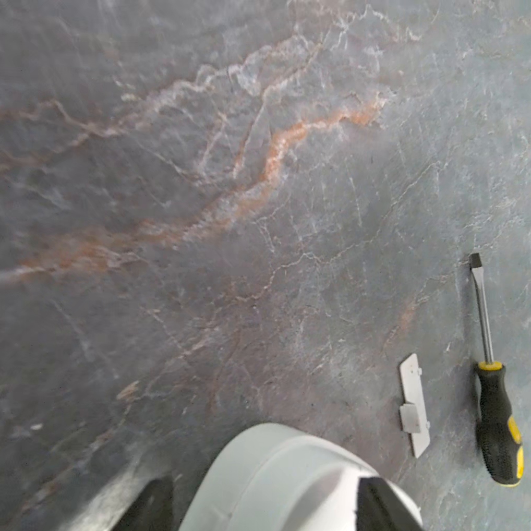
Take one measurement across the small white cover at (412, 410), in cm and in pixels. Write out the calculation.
Actual span ≈ 5.7 cm
Edges: (405, 359), (420, 456)
Span in pixels = √((420 - 405)² + (456 - 359)²) = 98 px
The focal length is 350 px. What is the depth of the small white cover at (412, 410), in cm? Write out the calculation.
Distance from the camera = focal length × actual span / span in pixels = 350 × 5.7 / 98 = 20.4 cm
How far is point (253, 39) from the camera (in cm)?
12.7
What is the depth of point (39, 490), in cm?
9.1
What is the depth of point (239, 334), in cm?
12.7
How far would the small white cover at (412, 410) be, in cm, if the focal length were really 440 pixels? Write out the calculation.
Distance from the camera = focal length × actual span / span in pixels = 440 × 5.7 / 98 = 25.6 cm
